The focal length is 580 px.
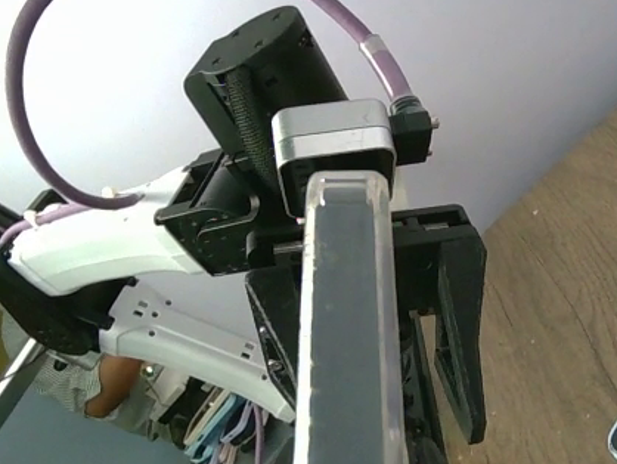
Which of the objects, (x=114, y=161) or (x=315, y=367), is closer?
(x=315, y=367)

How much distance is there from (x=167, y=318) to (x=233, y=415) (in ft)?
1.57

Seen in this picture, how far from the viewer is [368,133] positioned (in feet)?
0.63

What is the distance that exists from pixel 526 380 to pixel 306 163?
0.42 metres

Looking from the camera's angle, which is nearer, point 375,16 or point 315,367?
point 315,367

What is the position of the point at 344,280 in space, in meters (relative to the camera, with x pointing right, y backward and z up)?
(0.005, -0.070, -0.006)

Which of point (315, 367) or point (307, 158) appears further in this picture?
point (307, 158)

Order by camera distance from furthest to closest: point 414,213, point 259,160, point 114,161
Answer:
point 114,161, point 259,160, point 414,213

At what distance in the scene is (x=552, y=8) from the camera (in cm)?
67.8

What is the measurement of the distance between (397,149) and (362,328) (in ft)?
0.49

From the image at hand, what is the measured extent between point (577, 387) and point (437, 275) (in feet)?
0.97

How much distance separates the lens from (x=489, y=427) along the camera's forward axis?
1.727 feet

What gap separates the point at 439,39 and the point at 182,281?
0.51 meters

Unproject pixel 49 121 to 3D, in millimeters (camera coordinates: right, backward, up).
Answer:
(-330, -777, 140)

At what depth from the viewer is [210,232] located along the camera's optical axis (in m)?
0.35

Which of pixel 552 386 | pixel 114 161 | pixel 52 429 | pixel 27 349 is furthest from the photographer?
pixel 52 429

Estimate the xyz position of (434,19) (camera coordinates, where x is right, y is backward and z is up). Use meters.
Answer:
(0.153, -0.694, 0.255)

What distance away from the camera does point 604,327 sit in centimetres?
47.8

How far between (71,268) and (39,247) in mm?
28

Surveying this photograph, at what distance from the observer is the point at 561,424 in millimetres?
455

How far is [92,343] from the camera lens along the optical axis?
0.54m

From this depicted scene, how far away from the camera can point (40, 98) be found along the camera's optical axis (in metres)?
0.76

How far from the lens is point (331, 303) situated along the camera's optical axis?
2.69 inches
